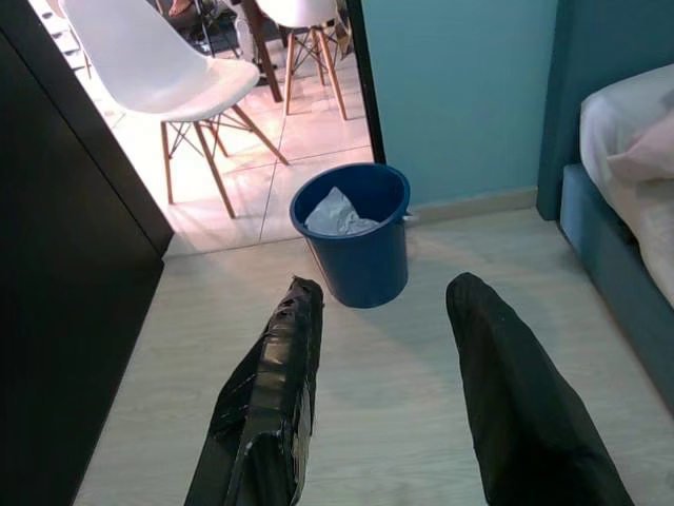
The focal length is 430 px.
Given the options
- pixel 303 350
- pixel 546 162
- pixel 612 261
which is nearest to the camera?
pixel 303 350

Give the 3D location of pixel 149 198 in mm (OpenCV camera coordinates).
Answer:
(-650, -176, 1441)

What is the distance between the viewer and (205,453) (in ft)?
0.205

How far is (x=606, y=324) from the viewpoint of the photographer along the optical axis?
0.966 m

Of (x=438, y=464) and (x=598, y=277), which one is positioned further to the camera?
(x=598, y=277)

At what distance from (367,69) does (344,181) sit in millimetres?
283

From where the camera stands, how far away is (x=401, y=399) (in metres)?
0.939

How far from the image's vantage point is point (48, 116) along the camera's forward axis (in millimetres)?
1047

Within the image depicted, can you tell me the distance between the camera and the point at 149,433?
999mm

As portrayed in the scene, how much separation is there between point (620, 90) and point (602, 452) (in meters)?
1.025

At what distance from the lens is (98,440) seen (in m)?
1.014

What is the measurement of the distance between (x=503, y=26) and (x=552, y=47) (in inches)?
5.09

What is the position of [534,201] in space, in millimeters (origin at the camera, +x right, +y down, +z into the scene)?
(573, -146, 1279)

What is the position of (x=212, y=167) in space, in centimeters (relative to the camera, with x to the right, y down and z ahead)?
(-45.8, -29.6, 151.2)

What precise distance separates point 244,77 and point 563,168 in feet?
3.446

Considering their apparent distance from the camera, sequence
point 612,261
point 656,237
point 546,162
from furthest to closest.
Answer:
1. point 546,162
2. point 612,261
3. point 656,237

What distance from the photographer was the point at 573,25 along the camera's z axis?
888 mm

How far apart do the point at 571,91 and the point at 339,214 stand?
1.978 feet

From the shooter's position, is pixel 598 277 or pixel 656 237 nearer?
pixel 656 237

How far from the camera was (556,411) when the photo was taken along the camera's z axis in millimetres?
63

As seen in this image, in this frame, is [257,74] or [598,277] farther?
[257,74]

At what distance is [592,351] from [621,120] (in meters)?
0.480

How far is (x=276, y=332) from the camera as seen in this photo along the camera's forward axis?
78 millimetres
